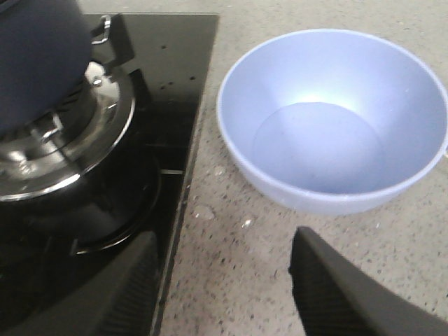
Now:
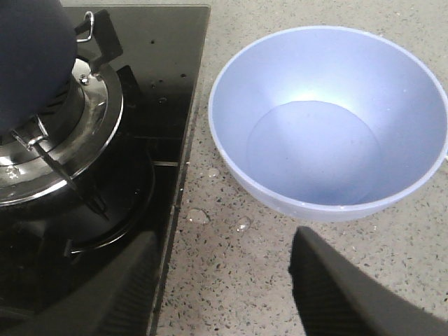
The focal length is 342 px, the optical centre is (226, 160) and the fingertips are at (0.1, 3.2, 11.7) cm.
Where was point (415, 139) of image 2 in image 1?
[417, 137]
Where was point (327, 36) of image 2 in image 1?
[330, 38]
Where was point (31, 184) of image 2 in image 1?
[42, 179]
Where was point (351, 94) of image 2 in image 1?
[355, 96]
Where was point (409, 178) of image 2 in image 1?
[410, 171]
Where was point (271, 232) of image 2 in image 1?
[275, 228]
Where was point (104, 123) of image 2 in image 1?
[115, 122]
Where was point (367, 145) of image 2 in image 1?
[370, 143]
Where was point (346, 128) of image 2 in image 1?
[350, 128]
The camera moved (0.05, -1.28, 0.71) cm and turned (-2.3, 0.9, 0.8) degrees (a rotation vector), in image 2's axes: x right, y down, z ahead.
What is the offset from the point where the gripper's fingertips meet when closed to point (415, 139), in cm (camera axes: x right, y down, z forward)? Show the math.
Same point in image 1: (417, 137)
Lens distortion: small
Corrected for the turn = (417, 137) rotated by (2.3, -0.9, -0.8) degrees = (410, 121)
Shift in y = 121 − 139 = -18 px
Pixels from centre = 121 − 160 = -39 px
Depth = (focal length × move down − pixels from centre × move ahead) / shift = (342 × (-1.28) − (-39) × 0.71) / (-18) = (-437.76 − (-27.69)) / (-18) = -410.07 / (-18) = 22.8 cm
Right of the camera = (x − centre x) × depth / focal length = (415 − 226) × 22.8 / 342 = 12.6 cm
Down from the camera = (y − centre y) × depth / focal length = (139 − 160) × 22.8 / 342 = -1.4 cm
From the fingertips = (right, down, depth) − fingertips = (12.6, -1.4, 22.8) − (0.1, 3.2, 11.7) = (12.5, -4.6, 11.1) cm
Between the fingers? no
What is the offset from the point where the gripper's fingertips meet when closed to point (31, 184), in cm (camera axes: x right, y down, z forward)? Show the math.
Same point in image 1: (42, 179)
Lens distortion: small
Corrected for the turn = (42, 179) rotated by (2.3, -0.9, -0.8) degrees = (36, 168)
Shift in y = 168 − 184 = -16 px
Pixels from centre = 168 − 160 = 8 px
Depth = (focal length × move down − pixels from centre × move ahead) / shift = (342 × (-1.28) − 8 × 0.71) / (-16) = (-437.76 − 5.68) / (-16) = -443.44 / (-16) = 27.7 cm
Right of the camera ≈ -15.6 cm
Down from the camera ≈ 1.9 cm
From the fingertips = (right, down, depth) − fingertips = (-15.6, 1.9, 27.7) − (0.1, 3.2, 11.7) = (-15.7, -1.3, 16.0) cm
Between the fingers? no
